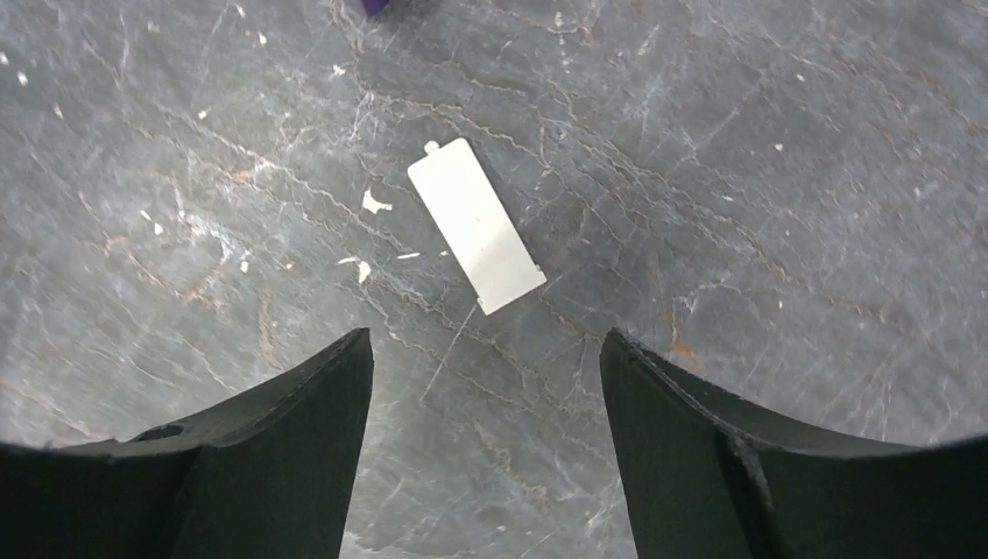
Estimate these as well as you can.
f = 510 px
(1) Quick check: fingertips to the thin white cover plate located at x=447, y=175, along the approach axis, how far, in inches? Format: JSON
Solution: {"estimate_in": 2.4}
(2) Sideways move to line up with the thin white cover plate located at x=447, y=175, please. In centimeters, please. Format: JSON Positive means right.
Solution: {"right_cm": -1.4}
